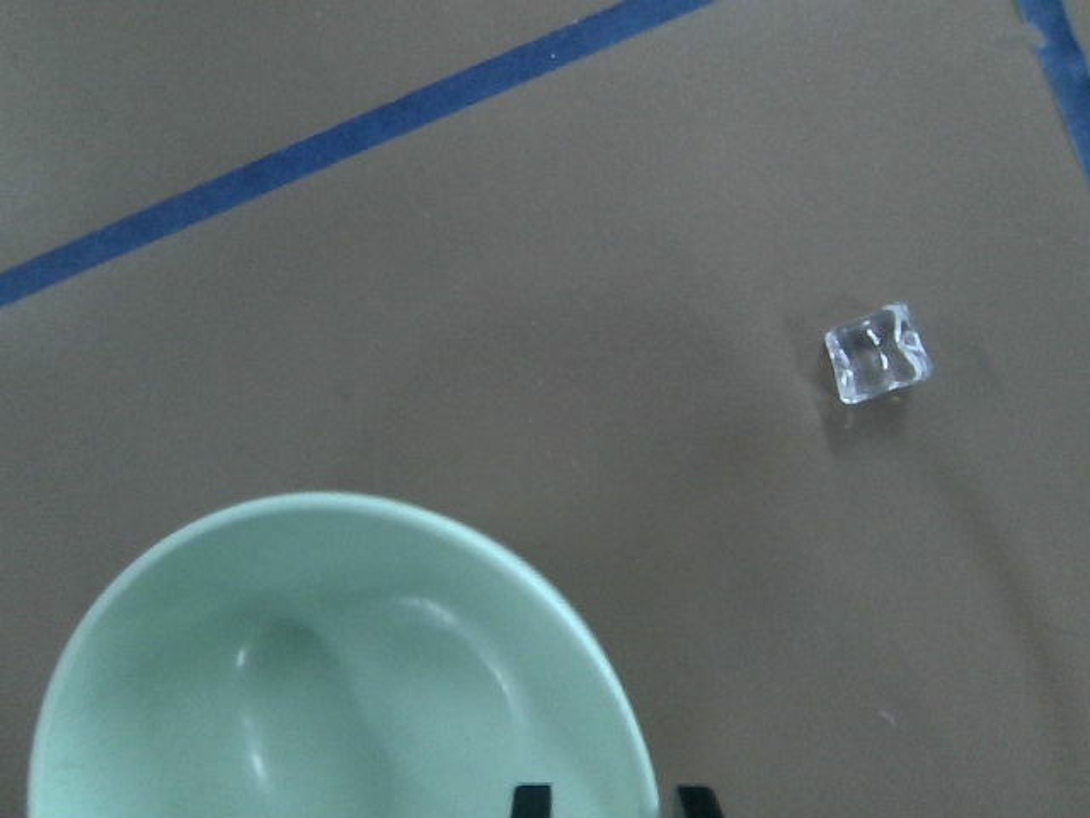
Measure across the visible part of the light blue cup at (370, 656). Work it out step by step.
Physical span ≈ 11.8 cm
Edge pixels: (63, 656), (603, 656)
Span in pixels = 603 - 63 = 540 px
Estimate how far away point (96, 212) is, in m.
0.233
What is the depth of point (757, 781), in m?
0.200
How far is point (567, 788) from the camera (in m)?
0.198
